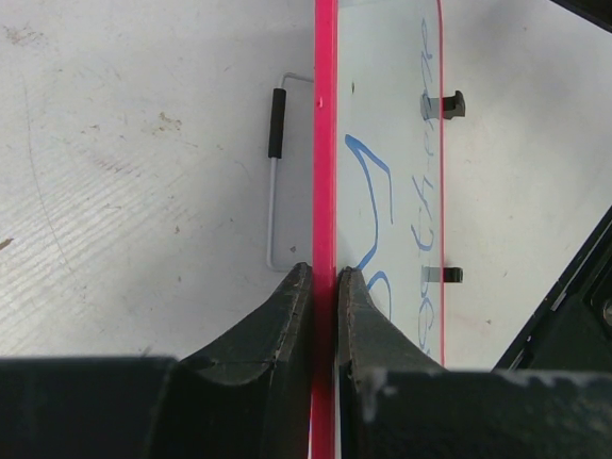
true distance the spot at x=546, y=91 to the spot at x=476, y=296 (cm) = 23.8
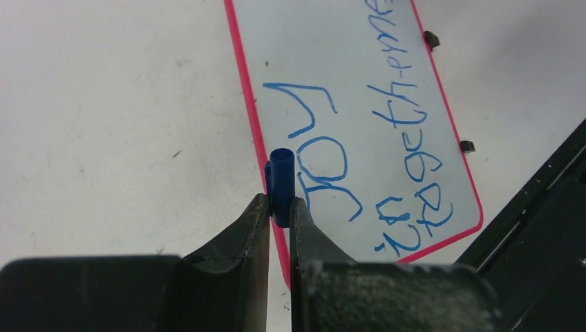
true distance the spot at x=490, y=34 to the spot at x=117, y=20 (cm) = 53.4
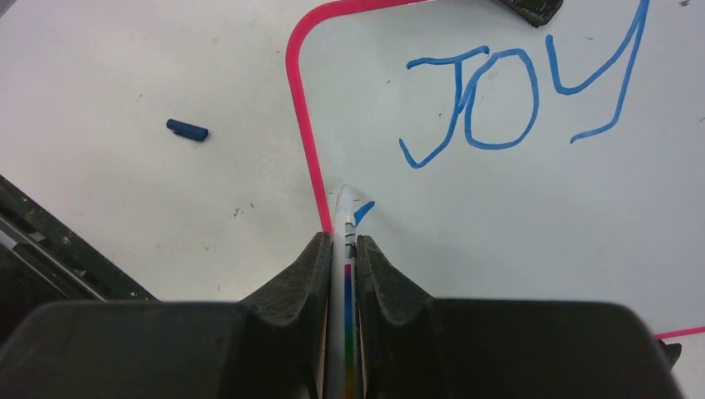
true distance the spot at x=434, y=199 to the spot at x=507, y=177 (cm) = 4.4
